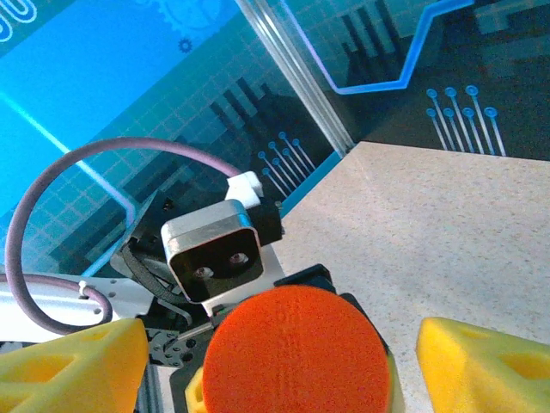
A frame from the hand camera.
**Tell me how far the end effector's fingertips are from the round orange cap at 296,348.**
roughly 6 mm

